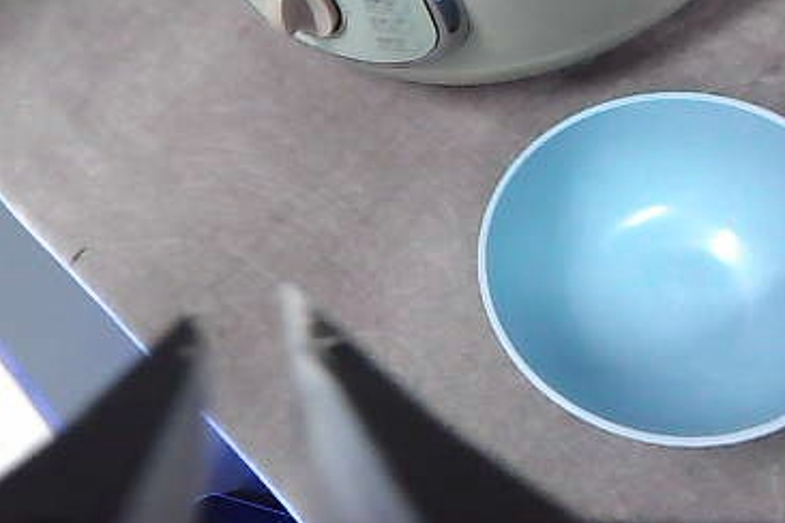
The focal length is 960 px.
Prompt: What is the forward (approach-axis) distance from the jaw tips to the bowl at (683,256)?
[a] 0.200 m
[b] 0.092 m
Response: a

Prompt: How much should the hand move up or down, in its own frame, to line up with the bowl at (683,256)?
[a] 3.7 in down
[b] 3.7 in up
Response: a

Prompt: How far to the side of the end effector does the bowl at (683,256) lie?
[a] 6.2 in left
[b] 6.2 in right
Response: b

